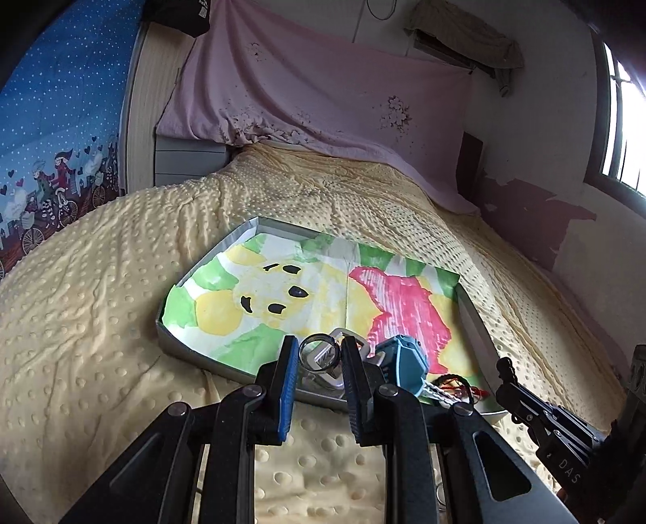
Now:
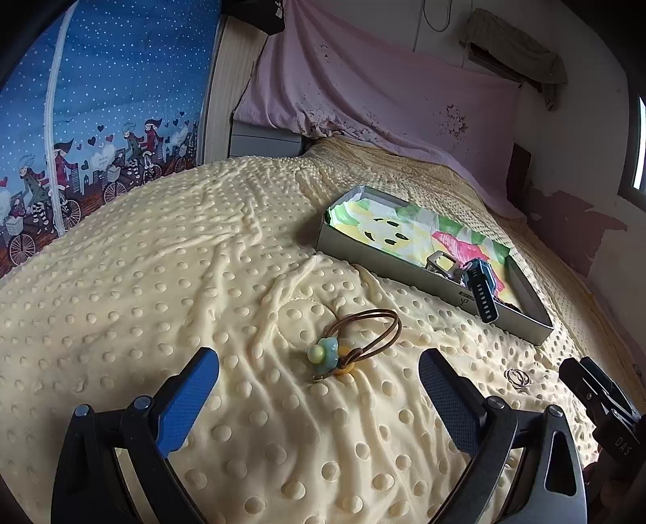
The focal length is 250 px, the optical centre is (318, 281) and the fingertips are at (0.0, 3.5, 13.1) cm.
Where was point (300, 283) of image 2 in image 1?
[124, 426]
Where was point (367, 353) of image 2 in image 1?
out of view
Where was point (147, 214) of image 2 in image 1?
[11, 316]
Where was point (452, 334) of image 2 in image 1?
[333, 484]
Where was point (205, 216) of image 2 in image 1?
[55, 312]
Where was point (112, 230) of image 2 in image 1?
out of view
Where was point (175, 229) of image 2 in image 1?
[28, 339]
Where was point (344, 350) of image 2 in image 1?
out of view
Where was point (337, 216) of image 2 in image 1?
[202, 283]
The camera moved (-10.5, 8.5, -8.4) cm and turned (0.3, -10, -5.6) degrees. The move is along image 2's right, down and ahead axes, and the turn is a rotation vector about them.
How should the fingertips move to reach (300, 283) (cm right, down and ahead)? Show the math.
Match in image 1: (124, 426)
Lens distortion: too large to triangulate
Depth ≈ 21.6 cm
Right of the camera = (x - centre x) × depth / focal length = (300 - 318) × 21.6 / 250 = -1.6 cm
Down from the camera = (y - centre y) × depth / focal length = (283 - 281) × 21.6 / 250 = 0.2 cm
From the fingertips = (right, down, depth) - fingertips = (-1.6, 0.2, 21.6) - (0.0, 3.5, 13.1) = (-1.6, -3.3, 8.5) cm
Would the fingertips close on that exact spot? no
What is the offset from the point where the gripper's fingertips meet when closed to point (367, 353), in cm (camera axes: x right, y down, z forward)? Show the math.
Match in image 1: out of view, so can't triangulate
Depth ≈ 15.5 cm
Right of the camera ≈ 3.1 cm
Down from the camera ≈ 4.7 cm
From the fingertips = (right, down, depth) - fingertips = (3.1, 4.7, 15.5) - (0.0, 3.5, 13.1) = (3.1, 1.2, 2.4) cm
Would the fingertips close on that exact spot? no
